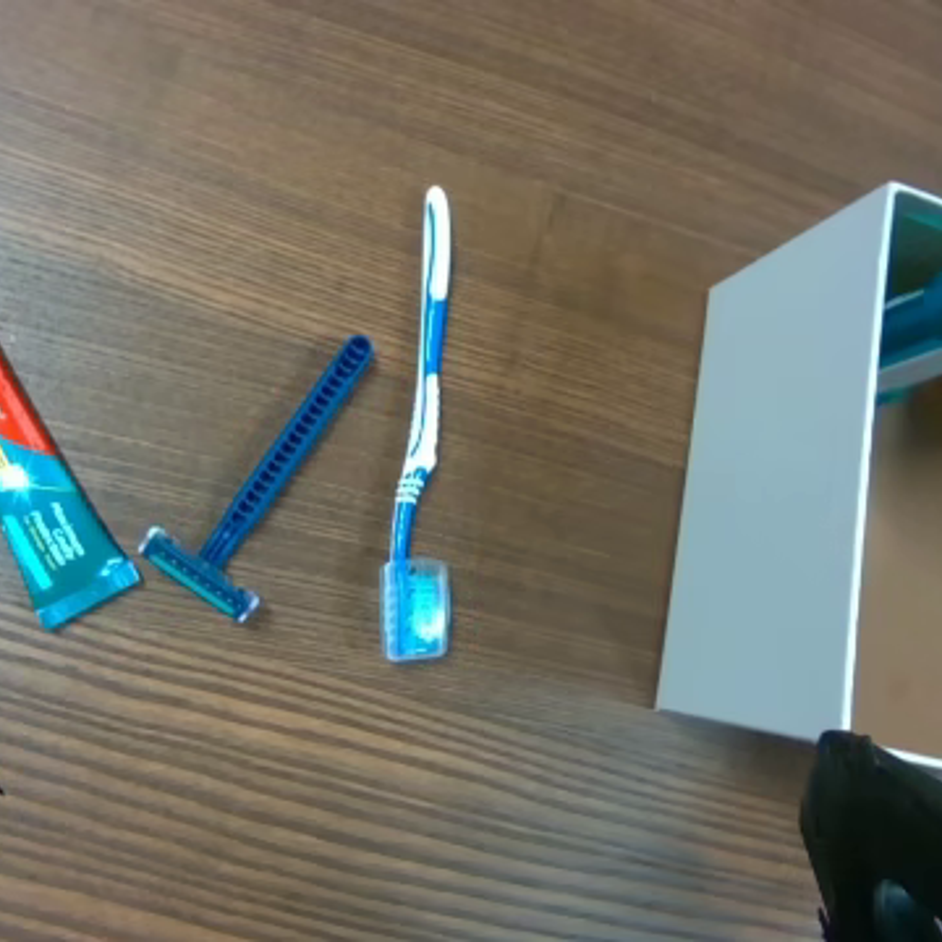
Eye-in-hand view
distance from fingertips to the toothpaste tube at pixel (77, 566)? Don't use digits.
Twenty-two centimetres

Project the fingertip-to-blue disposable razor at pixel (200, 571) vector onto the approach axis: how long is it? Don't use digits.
Eighteen centimetres

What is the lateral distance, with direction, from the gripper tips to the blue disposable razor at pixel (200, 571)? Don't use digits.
Seven centimetres to the left

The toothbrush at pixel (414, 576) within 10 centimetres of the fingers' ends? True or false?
False

